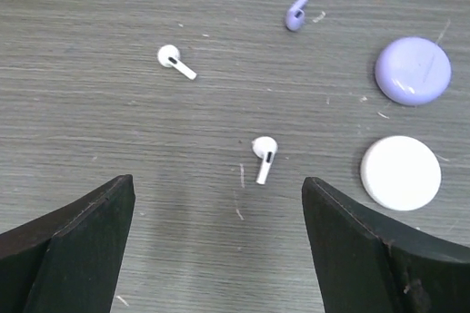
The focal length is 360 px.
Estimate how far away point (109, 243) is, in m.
0.120
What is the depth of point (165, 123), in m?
0.258
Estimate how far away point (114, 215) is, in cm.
12.6
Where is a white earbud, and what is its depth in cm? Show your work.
Position in the image: (265, 146)
Edge pixels: (264, 136), (264, 183)
Apparent span = 183 − 136 = 47 px
Physical span ≈ 3.2 cm
Distance from the camera = focal length × physical span / apparent span = 360 × 3.2 / 47 = 24.5 cm
